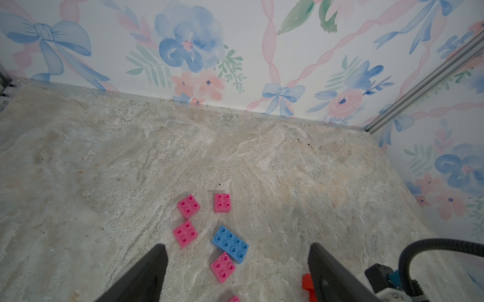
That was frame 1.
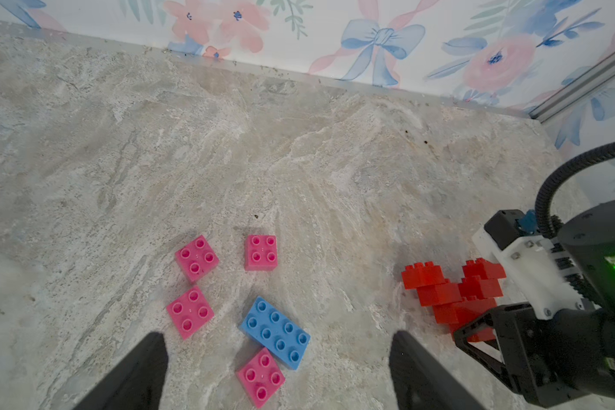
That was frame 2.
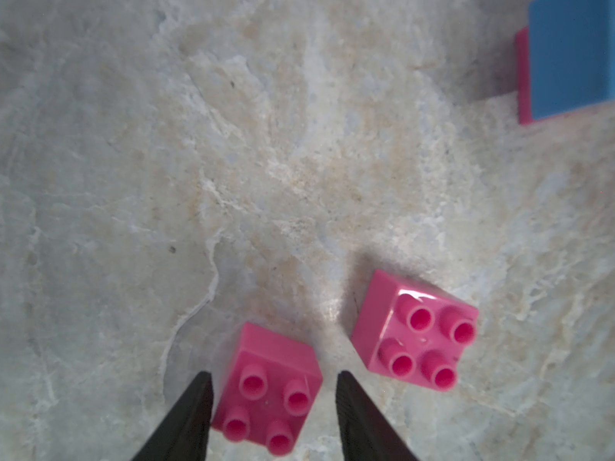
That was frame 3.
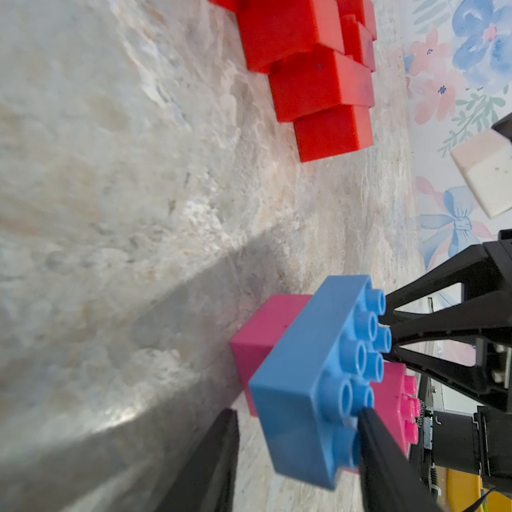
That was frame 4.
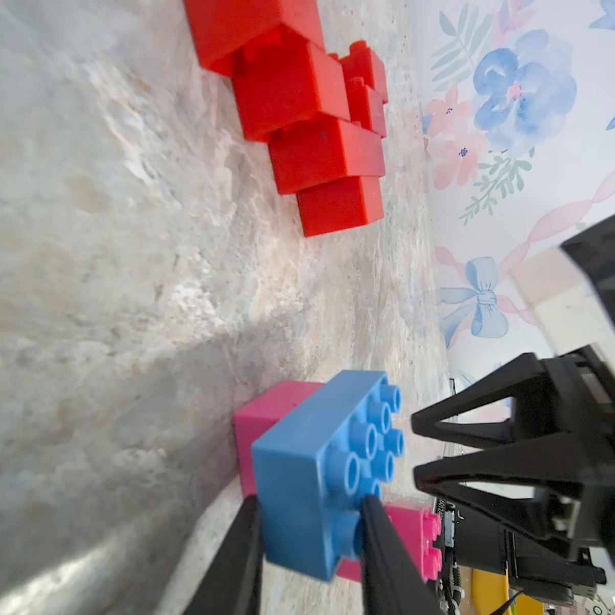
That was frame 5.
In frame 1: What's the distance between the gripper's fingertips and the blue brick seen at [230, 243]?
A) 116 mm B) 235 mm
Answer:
B)
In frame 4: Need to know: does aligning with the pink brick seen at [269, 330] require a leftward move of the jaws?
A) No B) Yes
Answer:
B)
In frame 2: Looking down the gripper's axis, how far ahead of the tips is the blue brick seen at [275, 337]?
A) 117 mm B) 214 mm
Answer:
A)
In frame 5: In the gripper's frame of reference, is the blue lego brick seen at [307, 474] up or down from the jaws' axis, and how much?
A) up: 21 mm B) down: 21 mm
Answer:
A)
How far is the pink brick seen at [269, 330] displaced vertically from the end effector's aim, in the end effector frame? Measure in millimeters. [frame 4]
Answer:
up: 13 mm
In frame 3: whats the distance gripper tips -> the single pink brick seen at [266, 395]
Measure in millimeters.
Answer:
9 mm
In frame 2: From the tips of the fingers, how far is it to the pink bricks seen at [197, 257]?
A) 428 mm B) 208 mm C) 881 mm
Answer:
B)
